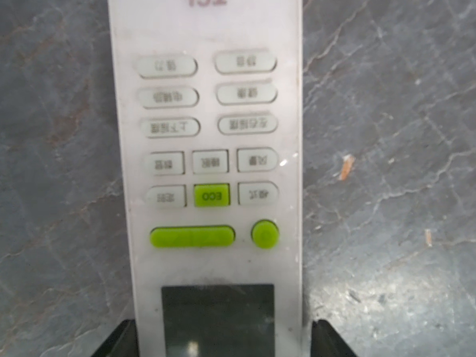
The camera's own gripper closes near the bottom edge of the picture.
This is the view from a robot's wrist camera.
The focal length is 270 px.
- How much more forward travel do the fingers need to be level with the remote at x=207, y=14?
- It's 2.8 centimeters.
